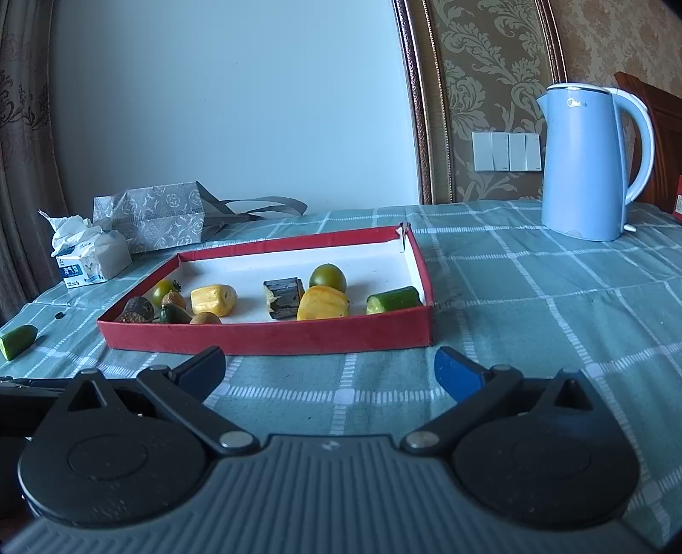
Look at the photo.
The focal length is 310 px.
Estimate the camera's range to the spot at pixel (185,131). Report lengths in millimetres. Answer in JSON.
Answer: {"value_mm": 772}
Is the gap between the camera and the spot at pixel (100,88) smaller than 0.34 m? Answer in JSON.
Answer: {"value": false}
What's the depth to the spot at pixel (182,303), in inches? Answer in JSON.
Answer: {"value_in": 12}
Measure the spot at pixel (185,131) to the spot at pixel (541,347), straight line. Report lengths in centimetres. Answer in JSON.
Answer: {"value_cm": 93}
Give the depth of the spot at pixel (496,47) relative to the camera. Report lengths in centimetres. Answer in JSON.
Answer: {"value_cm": 51}
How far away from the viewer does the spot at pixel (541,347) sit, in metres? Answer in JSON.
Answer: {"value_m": 0.19}
